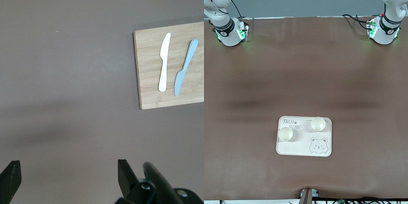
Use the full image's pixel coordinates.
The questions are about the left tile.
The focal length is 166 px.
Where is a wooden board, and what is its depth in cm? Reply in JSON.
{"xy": [151, 85], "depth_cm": 50.3}
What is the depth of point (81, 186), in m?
0.55
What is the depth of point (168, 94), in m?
0.51
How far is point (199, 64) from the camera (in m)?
0.50
